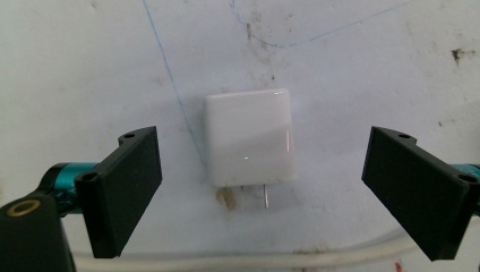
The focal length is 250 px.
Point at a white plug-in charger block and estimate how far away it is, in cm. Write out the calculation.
Location: (250, 158)
Edges: (245, 92), (252, 184)
Size in the image = √((252 − 245)² + (184 − 92)²) = 92 px
Real size ≈ 4.8 cm
Depth = focal length × real size ÷ size in the image = 250 × 4.8 ÷ 92 = 13.0 cm
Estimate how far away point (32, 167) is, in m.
0.160
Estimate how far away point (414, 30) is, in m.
0.148
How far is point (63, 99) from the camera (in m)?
0.160
